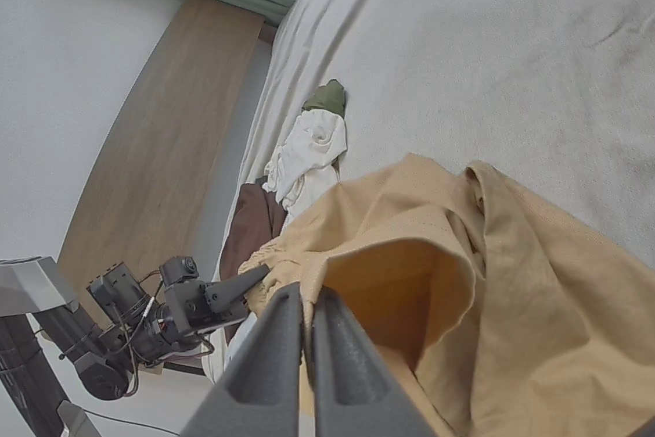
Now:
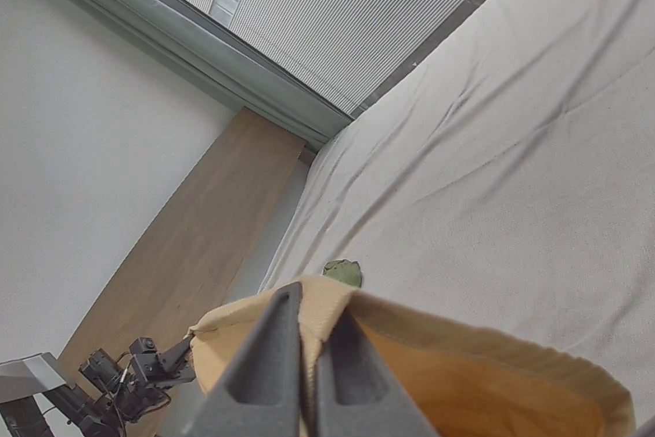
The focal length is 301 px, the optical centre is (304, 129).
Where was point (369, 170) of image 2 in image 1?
[335, 3]
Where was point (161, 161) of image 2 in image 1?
[112, 63]
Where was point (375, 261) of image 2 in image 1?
[357, 69]
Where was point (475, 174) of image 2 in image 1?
out of view
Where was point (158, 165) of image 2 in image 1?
[110, 69]
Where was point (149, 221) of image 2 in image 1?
[111, 126]
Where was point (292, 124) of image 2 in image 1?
out of view
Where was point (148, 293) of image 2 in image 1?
[124, 199]
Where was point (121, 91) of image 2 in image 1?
[56, 6]
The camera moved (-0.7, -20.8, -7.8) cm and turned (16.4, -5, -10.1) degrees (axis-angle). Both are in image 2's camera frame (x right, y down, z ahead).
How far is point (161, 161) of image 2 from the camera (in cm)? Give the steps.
Match in image 1: (112, 63)
Lens distortion: too large to triangulate
Estimated depth ≈ 127.7 cm
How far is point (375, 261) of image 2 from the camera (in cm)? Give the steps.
Match in image 1: (357, 69)
Lens distortion: too large to triangulate
Estimated depth ≈ 58.7 cm
